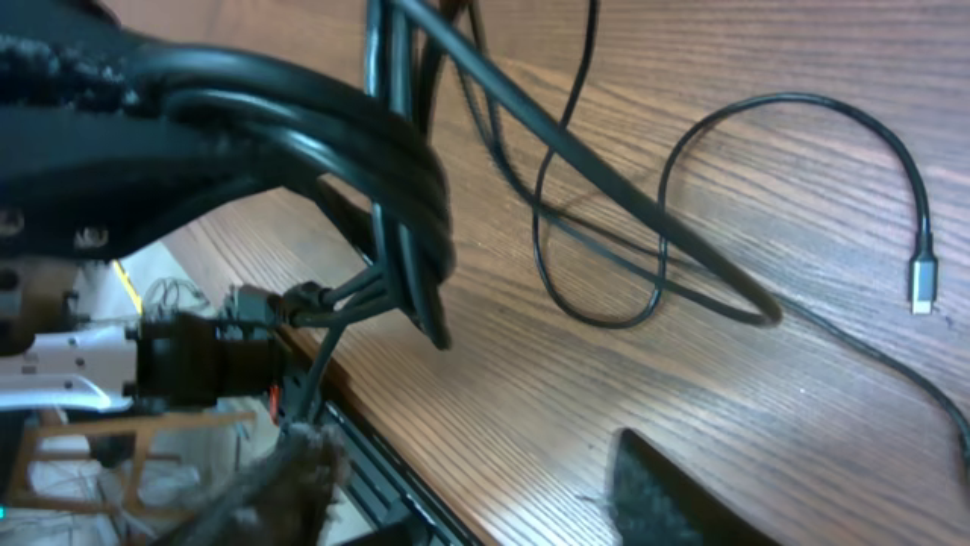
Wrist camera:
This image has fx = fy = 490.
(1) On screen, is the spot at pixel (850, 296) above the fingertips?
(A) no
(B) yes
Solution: (B)
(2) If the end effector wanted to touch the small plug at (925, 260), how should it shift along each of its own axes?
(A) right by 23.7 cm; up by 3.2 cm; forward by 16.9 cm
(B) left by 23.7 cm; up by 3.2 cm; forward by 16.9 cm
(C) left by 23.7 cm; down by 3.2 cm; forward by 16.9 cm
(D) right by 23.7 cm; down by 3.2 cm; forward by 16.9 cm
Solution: (D)
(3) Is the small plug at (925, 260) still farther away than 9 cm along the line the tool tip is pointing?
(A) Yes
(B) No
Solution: (A)
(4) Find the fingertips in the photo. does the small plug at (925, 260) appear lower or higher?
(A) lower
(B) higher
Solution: (B)
